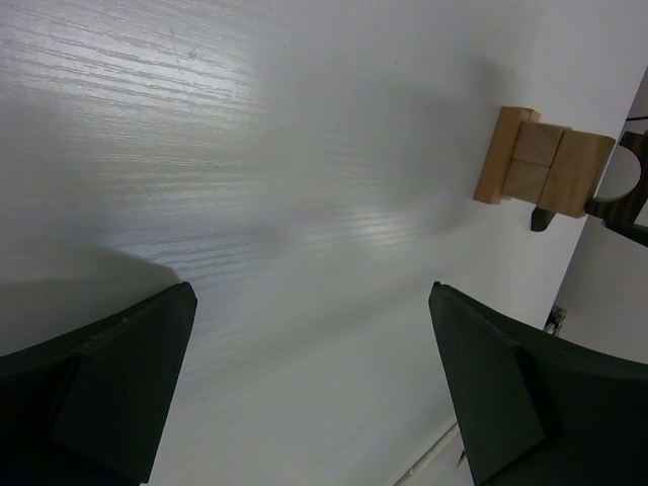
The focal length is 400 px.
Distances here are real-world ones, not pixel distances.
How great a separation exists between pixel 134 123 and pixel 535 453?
13.2cm

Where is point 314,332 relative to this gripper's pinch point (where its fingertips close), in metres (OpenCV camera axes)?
(-0.001, 0.032, 0.075)

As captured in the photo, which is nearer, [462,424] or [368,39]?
[462,424]

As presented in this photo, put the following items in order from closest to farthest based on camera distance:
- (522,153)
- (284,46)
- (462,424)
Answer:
1. (462,424)
2. (284,46)
3. (522,153)

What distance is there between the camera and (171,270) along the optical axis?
144mm

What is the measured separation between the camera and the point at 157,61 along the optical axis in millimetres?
117

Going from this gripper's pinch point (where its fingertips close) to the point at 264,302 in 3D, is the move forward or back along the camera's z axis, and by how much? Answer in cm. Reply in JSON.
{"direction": "forward", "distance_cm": 3.7}

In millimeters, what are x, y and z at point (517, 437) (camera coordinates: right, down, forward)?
(41, 42, 84)

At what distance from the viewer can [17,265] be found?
0.356 ft

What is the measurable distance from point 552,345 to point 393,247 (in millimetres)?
172

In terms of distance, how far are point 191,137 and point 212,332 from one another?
0.269 feet

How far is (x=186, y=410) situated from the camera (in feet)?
0.57

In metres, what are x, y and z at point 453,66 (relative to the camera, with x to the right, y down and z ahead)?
(0.074, -0.105, 0.234)

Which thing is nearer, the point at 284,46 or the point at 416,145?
the point at 284,46

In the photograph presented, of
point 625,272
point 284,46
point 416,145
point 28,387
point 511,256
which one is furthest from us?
point 625,272

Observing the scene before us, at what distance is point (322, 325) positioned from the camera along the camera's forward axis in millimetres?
228

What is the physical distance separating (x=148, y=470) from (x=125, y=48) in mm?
120

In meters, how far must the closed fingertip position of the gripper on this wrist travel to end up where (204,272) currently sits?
0.04

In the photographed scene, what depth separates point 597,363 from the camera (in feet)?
0.23

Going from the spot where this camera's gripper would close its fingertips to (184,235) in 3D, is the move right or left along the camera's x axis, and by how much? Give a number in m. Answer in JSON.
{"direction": "left", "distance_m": 0.045}

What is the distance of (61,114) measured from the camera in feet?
0.34

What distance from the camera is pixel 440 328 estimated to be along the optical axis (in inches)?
5.49

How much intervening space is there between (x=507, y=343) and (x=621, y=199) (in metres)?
0.25

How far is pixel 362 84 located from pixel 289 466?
0.768 feet

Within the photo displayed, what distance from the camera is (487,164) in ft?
1.03

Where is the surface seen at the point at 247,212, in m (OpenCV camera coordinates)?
(-0.033, -0.013, 0.161)

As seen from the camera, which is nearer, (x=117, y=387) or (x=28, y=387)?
(x=28, y=387)
